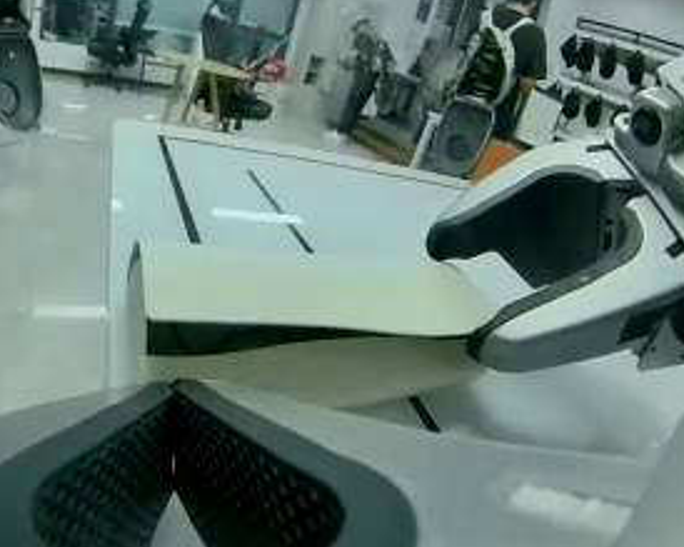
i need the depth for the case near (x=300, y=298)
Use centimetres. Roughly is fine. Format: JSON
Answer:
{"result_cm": 15}
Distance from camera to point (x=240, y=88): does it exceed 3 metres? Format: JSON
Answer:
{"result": false}
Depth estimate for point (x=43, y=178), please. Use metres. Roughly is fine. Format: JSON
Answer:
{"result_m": 1.47}
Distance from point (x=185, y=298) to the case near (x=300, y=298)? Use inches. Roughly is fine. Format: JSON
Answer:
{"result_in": 2}
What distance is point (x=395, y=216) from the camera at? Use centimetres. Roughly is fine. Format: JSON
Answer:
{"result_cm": 38}
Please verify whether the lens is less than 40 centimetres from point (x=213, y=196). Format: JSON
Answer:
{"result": true}
